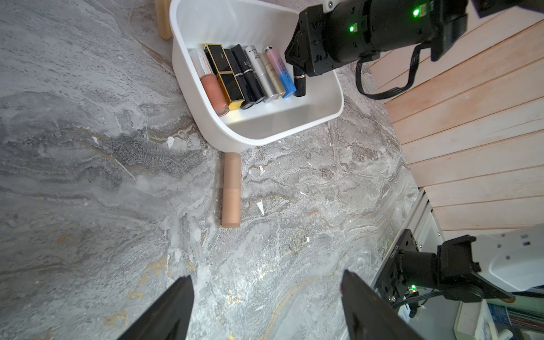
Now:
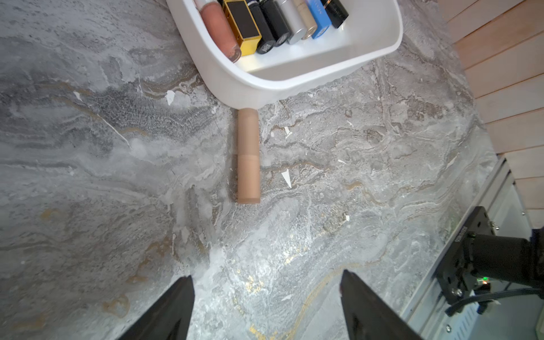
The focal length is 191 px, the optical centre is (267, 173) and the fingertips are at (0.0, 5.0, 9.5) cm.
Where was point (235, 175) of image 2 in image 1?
[220, 205]
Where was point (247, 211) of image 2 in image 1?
[229, 234]
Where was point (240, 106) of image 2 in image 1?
[226, 151]
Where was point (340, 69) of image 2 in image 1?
[300, 130]
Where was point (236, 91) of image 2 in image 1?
[226, 142]
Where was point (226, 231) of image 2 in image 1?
[211, 252]
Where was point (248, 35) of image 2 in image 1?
[235, 98]
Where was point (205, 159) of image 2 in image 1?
[196, 192]
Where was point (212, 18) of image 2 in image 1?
[208, 85]
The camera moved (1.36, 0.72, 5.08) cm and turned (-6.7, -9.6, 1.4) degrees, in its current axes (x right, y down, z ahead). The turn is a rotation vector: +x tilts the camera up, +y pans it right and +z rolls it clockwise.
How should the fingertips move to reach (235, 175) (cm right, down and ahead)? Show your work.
Same point in image 1: (220, 205)
Lens distortion: small
Corrected for the turn = (220, 205) rotated by (6.7, 9.6, -1.4) degrees = (254, 183)
Shift in x = 254 - 235 = 19 px
Pixels from centre = 254 - 267 = -13 px
Depth = (focal length * move right - pixels from centre * move ahead) / shift = (191 * 1.36 - (-13) * 5.08) / 19 = (259.76 - (-66.04)) / 19 = 325.8 / 19 = 17.1 cm
Right of the camera = (x - centre x) * depth / focal length = (235 - 267) * 17.1 / 191 = -2.9 cm
Down from the camera = (y - centre y) * depth / focal length = (175 - 173) * 17.1 / 191 = 0.2 cm
Offset = (right, down, depth) - fingertips = (-2.9, 0.2, 17.1) - (0.0, 5.0, 9.5) = (-2.9, -4.8, 7.6) cm
If I closed now, would that point be between the fingertips? no
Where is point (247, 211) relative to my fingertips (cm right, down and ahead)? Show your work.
Same point in image 1: (229, 234)
Lens distortion: small
Corrected for the turn = (229, 234) rotated by (6.7, 9.6, -1.4) degrees = (263, 210)
Shift in x = 263 - 247 = 16 px
Pixels from centre = 263 - 267 = -4 px
Depth = (focal length * move right - pixels from centre * move ahead) / shift = (191 * 1.36 - (-4) * 5.08) / 16 = (259.76 - (-20.32)) / 16 = 280.08 / 16 = 17.5 cm
Right of the camera ≈ -1.8 cm
Down from the camera ≈ 3.2 cm
Offset = (right, down, depth) - fingertips = (-1.8, 3.2, 17.5) - (0.0, 5.0, 9.5) = (-1.8, -1.8, 8.0) cm
If I closed now, would that point be between the fingertips? no
